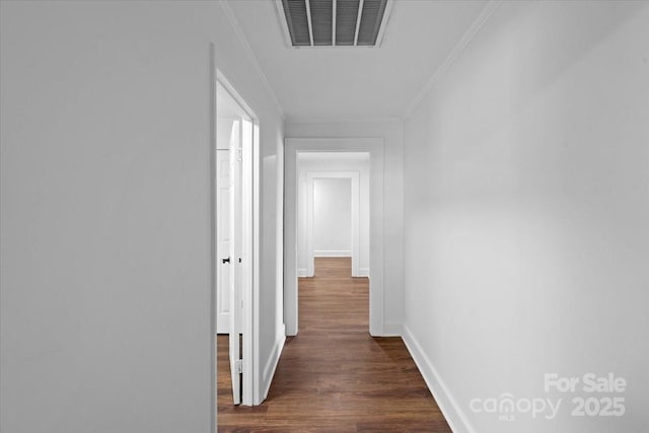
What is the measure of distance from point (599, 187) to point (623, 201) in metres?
0.10

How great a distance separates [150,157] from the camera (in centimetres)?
112

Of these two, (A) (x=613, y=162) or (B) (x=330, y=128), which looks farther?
(B) (x=330, y=128)

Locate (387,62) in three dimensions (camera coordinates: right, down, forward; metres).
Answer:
(0.45, -1.09, 2.70)

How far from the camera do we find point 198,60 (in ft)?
4.94

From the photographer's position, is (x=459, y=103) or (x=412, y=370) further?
(x=412, y=370)

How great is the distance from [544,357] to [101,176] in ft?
5.35

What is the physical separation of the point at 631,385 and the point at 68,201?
4.91ft

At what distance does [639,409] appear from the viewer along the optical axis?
1.04m

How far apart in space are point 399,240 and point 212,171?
310cm

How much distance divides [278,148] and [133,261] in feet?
9.75

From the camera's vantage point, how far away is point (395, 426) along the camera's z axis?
2574mm

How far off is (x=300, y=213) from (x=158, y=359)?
7062mm

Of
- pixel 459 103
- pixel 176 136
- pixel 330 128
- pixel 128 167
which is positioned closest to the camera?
pixel 128 167

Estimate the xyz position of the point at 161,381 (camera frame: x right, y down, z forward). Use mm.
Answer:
(-514, 522, 1212)

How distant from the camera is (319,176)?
8445 mm

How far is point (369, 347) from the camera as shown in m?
4.03

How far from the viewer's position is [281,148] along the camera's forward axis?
4.13 meters

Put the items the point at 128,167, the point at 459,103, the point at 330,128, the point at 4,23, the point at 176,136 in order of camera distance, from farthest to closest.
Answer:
the point at 330,128
the point at 459,103
the point at 176,136
the point at 128,167
the point at 4,23

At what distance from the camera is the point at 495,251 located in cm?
194

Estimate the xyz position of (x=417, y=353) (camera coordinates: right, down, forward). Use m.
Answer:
(0.87, 1.28, 3.59)

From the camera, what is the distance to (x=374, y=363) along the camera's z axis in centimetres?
361

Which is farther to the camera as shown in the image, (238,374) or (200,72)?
(238,374)
